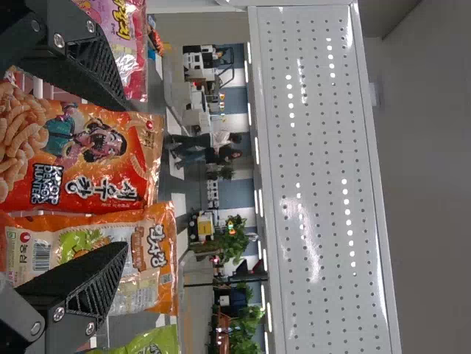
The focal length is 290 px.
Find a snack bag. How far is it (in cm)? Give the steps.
Pixel: (72, 158)
Edge pixels: (79, 211), (81, 104)
Apparent size = √((81 − 79)² + (211 − 104)²) = 107 px
Physical size ≈ 14.4 cm
Distance from the camera = focal length × physical size ÷ apparent size = 290 × 14.4 ÷ 107 = 39.0 cm
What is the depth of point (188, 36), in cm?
227.0
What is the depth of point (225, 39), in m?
2.328
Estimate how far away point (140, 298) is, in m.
0.370
